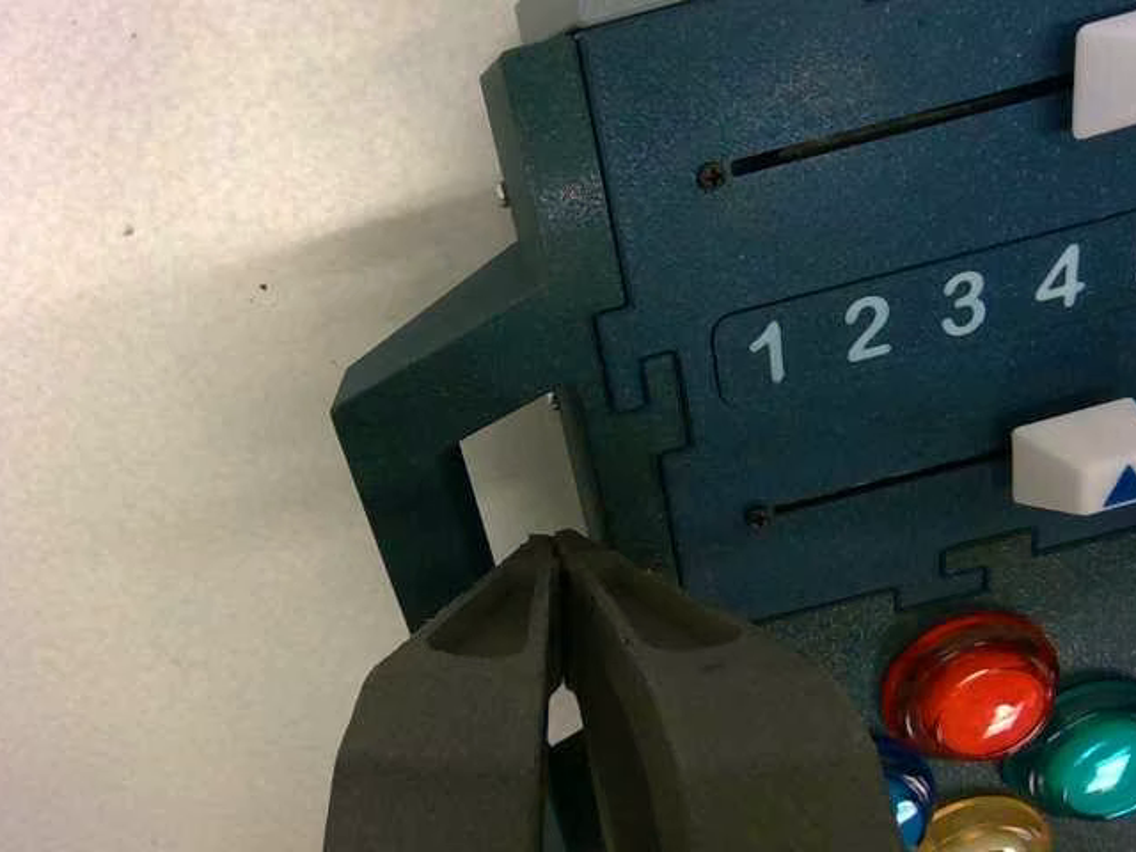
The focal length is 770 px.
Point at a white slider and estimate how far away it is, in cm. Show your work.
Location: (1094, 458)
Endpoints: (1076, 410), (1104, 512)
Apparent size = √((1104 − 1076)² + (512 − 410)²) = 106 px
Physical size ≈ 1.6 cm
Distance from the camera = focal length × physical size / apparent size = 770 × 1.6 / 106 = 11.6 cm
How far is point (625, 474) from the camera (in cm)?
12.4
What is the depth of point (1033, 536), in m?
0.134
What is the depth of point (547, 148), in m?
0.105
